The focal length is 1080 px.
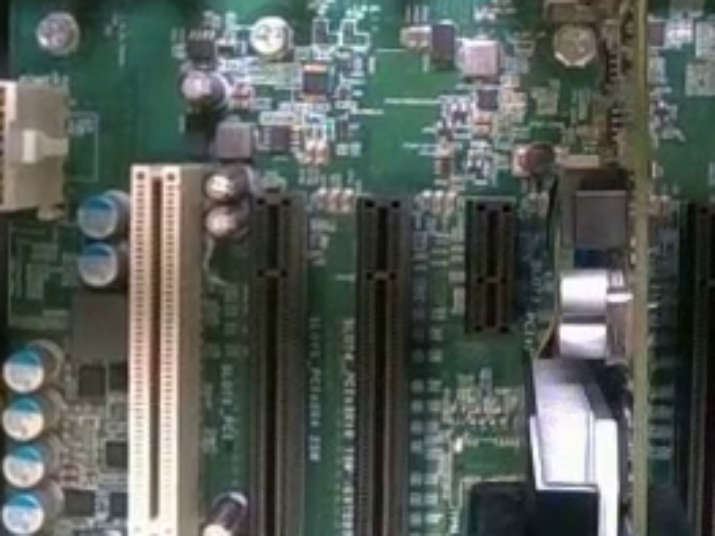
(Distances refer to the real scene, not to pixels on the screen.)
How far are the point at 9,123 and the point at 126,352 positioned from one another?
0.048 meters

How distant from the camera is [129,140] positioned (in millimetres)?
211

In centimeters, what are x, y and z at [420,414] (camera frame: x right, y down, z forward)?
(1.2, 2.8, 20.9)

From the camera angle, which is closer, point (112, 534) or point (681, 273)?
point (681, 273)

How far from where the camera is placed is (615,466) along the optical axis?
0.467 ft

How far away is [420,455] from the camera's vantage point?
0.210 m

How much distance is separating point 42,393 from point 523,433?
3.62 inches

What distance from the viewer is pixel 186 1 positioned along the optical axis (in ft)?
0.678

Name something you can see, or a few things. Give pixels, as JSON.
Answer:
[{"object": "gpu", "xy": [585, 314]}]

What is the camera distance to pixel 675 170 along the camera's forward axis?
0.197 metres

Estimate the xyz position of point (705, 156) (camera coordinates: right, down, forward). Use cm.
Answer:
(6.6, -2.1, 19.6)

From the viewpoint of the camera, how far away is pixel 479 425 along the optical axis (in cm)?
20.8

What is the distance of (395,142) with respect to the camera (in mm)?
204

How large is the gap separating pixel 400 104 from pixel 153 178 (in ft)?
0.154

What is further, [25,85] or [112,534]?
[112,534]

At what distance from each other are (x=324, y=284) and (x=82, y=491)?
6.2cm

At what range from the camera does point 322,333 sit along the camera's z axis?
8.24 inches
